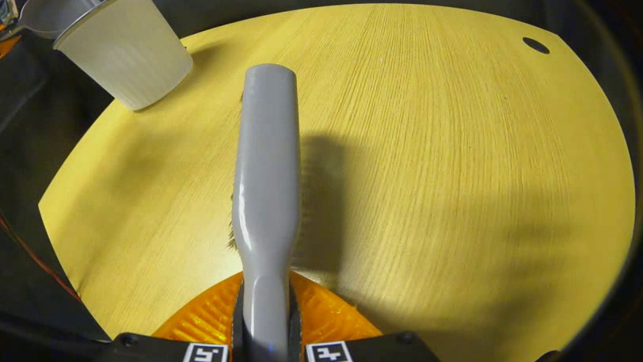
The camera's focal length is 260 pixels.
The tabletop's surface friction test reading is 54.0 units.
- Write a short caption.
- A gripper holds a grey-handled brush over a wooden tabletop.
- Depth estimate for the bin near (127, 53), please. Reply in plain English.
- Around 22.1 centimetres.
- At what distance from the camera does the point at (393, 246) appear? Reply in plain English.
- Somewhere near 14.4 centimetres.
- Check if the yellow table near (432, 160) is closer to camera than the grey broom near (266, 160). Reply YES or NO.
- NO
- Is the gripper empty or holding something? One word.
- Holding
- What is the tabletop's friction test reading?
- 54.0 units
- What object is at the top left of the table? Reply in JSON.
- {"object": "white plastic bin"}
